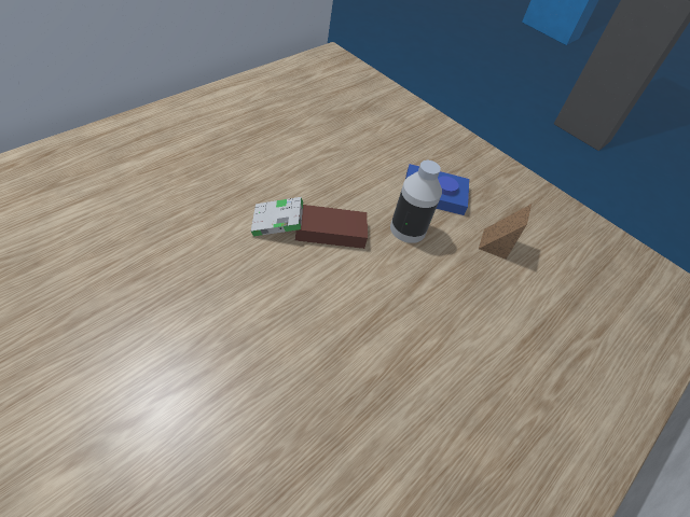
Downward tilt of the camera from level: 49°
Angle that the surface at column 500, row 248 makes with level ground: 90°
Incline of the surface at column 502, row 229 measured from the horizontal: 60°
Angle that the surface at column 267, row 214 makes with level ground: 22°
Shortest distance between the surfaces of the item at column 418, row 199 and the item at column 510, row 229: 88mm
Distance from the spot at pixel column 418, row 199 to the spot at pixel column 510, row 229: 160mm
